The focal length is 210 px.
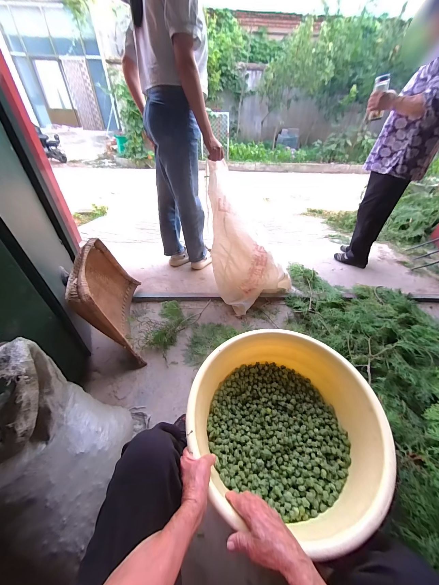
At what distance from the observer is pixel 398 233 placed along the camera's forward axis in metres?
1.921

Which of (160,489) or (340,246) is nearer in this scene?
(160,489)

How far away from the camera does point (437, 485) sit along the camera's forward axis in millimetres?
565

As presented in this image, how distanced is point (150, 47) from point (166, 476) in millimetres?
1320

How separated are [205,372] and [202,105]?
1.019 meters

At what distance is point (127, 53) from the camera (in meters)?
0.915

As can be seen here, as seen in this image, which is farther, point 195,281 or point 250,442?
point 195,281

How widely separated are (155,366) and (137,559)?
0.701 metres

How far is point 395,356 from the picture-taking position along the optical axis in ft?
2.954

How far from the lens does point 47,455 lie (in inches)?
22.98

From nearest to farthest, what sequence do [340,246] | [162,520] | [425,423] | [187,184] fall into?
[162,520] → [425,423] → [187,184] → [340,246]

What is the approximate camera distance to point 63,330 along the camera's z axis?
788mm

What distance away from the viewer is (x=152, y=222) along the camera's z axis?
2292 mm

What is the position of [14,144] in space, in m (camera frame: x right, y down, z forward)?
(-0.685, -0.497, 0.716)

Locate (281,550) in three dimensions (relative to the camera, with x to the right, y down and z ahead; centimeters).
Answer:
(9.0, 37.8, 31.3)

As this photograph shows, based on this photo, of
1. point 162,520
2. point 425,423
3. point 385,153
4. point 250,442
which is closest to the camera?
point 162,520

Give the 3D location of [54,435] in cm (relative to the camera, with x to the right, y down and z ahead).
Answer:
(-47.2, 40.9, 61.0)

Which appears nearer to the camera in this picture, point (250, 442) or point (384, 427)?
point (384, 427)

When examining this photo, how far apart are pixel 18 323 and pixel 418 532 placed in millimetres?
1214

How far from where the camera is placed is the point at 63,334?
0.791 metres

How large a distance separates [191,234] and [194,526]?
1.212 m

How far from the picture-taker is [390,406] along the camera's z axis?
745mm

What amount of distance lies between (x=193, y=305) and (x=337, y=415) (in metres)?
0.825
